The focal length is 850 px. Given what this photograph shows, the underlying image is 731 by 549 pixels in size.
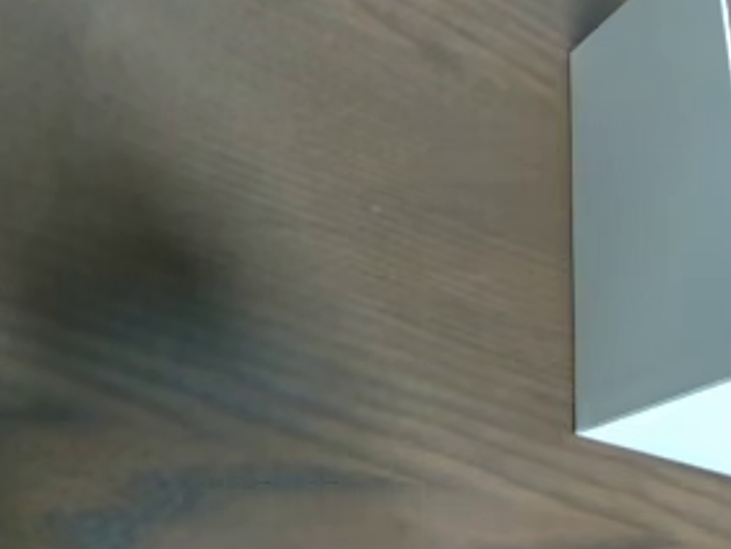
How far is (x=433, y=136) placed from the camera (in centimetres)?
34.5

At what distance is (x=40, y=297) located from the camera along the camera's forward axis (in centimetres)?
25.2

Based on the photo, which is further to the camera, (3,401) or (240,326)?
(240,326)

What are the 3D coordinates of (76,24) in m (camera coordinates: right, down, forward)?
(-0.101, -0.088, 0.291)

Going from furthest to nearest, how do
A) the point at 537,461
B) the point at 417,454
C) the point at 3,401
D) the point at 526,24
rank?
the point at 526,24, the point at 537,461, the point at 417,454, the point at 3,401

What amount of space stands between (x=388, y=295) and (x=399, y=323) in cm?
1.1

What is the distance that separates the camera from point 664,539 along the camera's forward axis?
321mm

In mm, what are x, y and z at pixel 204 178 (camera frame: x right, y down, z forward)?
(-56, -34, 292)

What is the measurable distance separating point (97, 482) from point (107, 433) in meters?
0.014

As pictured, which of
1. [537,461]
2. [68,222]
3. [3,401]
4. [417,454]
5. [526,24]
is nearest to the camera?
[3,401]

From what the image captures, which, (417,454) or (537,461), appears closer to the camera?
(417,454)

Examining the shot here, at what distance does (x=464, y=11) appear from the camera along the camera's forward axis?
0.383 metres

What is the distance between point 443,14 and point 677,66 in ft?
0.342

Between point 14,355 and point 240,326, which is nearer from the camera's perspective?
point 14,355

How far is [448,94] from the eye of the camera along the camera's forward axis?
0.358m

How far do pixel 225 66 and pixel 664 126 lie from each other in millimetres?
172

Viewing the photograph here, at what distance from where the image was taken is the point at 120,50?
0.295 metres

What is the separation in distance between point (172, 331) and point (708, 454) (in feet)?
0.684

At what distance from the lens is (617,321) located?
1.068ft

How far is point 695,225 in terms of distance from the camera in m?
0.303

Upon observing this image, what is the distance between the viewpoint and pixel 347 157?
0.322m

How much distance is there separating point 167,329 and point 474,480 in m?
0.117

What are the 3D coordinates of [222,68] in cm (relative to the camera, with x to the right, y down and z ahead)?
(-5.3, -7.7, 31.2)
